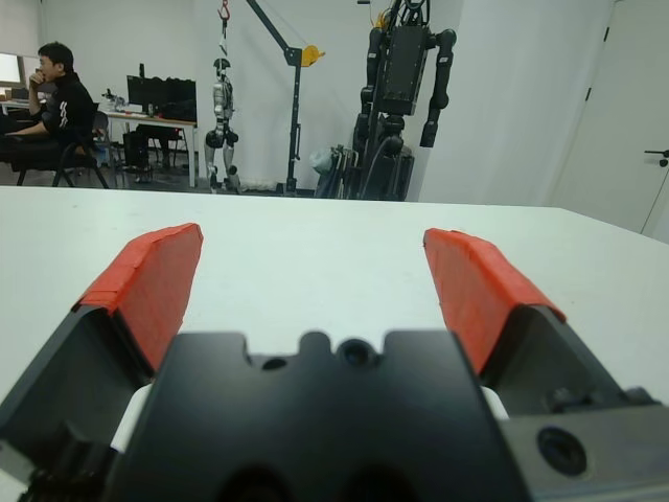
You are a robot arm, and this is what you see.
What distance separates the surface at (543, 97) from the camera? In feet, please.
8.5 feet

What distance separates the surface at (576, 203) from the camera? In feet, please.
8.7 feet

What distance separates the surface at (423, 208) from the camera? In feet, please.
2.3 feet

What distance separates the surface at (400, 42) from the camera? In feet, please.
6.7 feet

What distance separates the surface at (279, 99) from the camera? In feet, please.
10.8 feet

What distance separates the surface at (208, 42) from the camera? In feet, please.
10.2 feet

Estimate the camera's range to the surface at (509, 114). In feet, please.
8.6 feet

